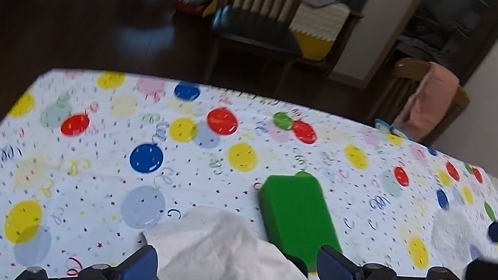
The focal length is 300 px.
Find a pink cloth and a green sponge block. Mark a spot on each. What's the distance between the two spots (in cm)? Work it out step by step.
Pink cloth: pixel (425, 108), depth: about 92.7 cm
Green sponge block: pixel (295, 214), depth: about 30.8 cm
Offset in the image plane: about 68.8 cm
Depth offset = 92.7 - 30.8 = 61.9 cm
Distance = sqrt(offset in the image plane^2 + depth offset^2) = sqrt(68.8^2 + 61.9^2) = 92.5 cm
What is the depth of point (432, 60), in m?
2.417
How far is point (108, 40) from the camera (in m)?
1.647
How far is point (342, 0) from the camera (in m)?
1.545
